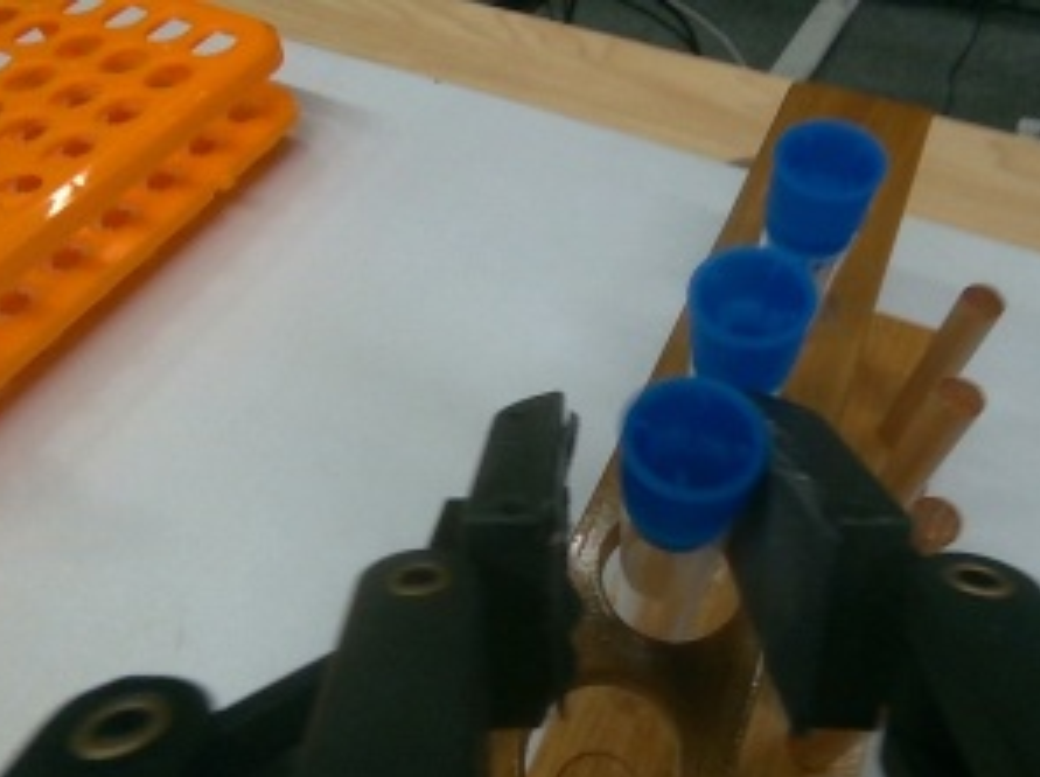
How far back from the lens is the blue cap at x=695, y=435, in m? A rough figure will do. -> 0.08 meters
